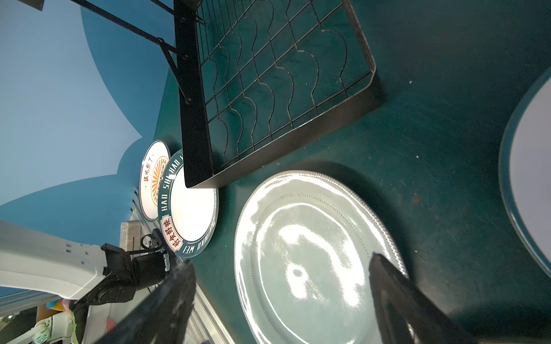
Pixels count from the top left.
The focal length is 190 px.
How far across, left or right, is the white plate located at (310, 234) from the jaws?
right: 4.3 cm
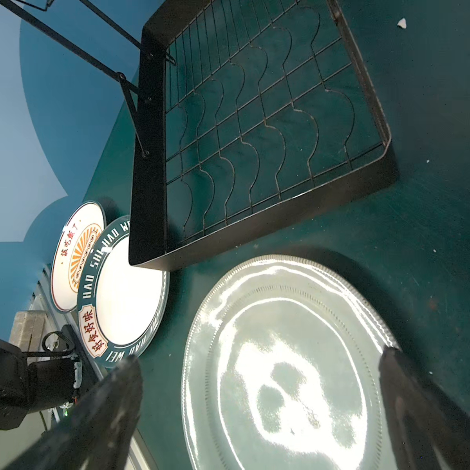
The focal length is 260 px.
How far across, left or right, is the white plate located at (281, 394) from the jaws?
right: 2.7 cm
